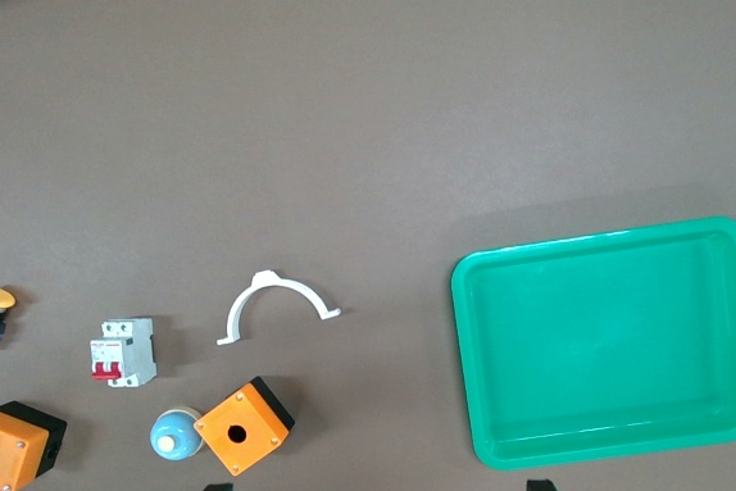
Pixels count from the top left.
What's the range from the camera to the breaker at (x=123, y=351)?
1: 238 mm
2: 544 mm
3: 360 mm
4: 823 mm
2: 544 mm

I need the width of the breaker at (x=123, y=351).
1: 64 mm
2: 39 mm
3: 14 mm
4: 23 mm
1: 64 mm

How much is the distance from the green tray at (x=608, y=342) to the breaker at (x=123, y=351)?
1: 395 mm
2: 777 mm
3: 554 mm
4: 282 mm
3: 554 mm

